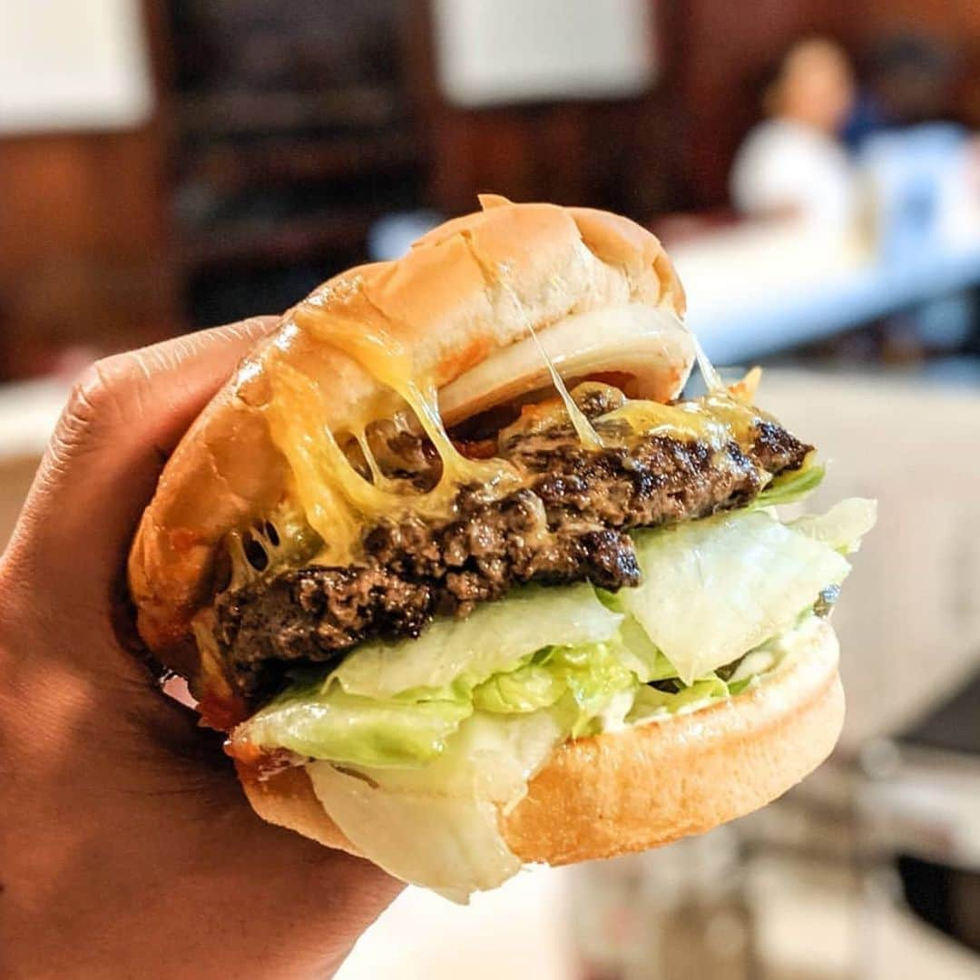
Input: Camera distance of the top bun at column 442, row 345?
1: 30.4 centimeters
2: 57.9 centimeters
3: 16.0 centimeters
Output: 1: 30.4 centimeters
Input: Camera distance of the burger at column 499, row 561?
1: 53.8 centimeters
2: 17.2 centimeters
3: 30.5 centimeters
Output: 3: 30.5 centimeters
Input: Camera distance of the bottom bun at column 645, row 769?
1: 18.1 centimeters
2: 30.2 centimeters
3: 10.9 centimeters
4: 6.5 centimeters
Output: 2: 30.2 centimeters
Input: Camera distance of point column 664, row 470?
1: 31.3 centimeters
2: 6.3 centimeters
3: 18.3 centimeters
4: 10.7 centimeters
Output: 1: 31.3 centimeters
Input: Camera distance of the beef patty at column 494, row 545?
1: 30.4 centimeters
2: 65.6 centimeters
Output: 1: 30.4 centimeters
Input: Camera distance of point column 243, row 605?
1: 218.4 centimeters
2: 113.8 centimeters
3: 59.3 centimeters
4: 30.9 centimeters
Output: 4: 30.9 centimeters
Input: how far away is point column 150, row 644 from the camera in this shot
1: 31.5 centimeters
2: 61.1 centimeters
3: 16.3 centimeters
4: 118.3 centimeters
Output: 1: 31.5 centimeters
